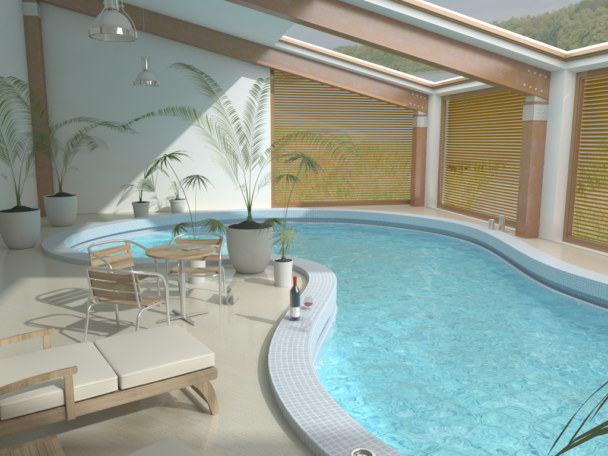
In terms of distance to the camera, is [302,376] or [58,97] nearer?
[302,376]

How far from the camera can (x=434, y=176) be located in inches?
567

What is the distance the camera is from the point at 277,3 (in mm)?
8312

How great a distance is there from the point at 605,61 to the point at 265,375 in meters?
7.57

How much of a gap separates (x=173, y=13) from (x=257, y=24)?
7.63 ft

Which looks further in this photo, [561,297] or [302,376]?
[561,297]

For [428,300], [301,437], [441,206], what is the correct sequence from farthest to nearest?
[441,206]
[428,300]
[301,437]

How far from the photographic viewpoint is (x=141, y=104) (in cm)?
1308

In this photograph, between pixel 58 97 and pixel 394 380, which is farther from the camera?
pixel 58 97

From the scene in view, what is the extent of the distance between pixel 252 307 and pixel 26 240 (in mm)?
5152

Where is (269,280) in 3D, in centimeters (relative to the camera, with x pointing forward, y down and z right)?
(694, 69, -45)

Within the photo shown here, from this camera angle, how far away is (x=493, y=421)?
3953 mm

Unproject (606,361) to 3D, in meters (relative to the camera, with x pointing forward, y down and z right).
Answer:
(5.02, 1.28, 2.88)

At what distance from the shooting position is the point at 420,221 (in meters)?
12.2

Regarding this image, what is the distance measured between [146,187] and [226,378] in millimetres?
10197

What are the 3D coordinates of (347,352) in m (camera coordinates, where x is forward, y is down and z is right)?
(5.24, 1.24, 0.43)

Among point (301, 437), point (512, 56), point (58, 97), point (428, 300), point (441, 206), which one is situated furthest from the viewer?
point (441, 206)

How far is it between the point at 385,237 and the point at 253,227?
16.3 feet

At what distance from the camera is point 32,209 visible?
360 inches

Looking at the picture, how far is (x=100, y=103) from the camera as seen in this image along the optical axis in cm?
1287

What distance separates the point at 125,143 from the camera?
13.2 metres

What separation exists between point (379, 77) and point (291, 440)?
38.8 ft

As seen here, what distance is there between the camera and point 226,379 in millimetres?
4067
